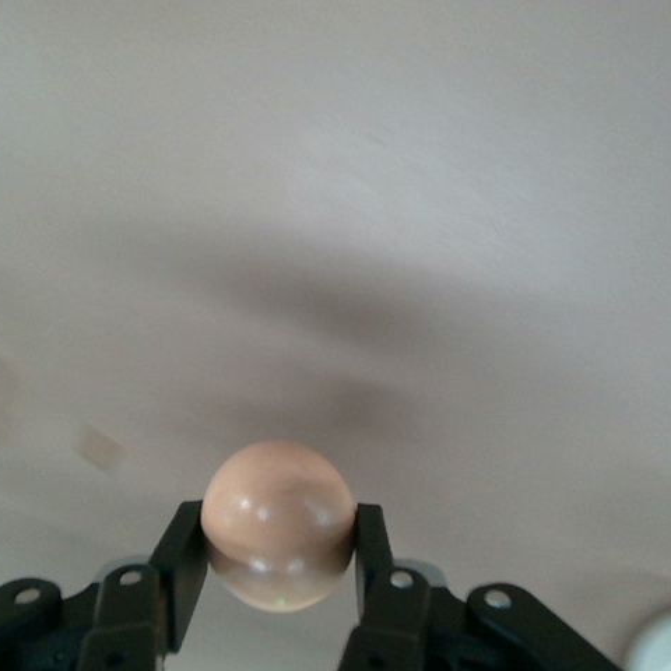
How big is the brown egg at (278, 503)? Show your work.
Physical size: about 4.5 cm
Endpoints: (278, 441), (278, 611)
Size in pixels = 611 - 441 = 170 px
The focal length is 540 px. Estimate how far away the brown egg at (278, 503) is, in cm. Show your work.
Depth = focal length * physical size / size in pixels = 540 * 4.5 / 170 = 14.3 cm
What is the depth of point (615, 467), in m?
0.317
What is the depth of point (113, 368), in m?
0.341
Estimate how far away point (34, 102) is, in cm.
31.6
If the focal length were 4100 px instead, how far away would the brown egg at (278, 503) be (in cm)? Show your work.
Depth = focal length * physical size / size in pixels = 4100 * 4.5 / 170 = 108.5 cm
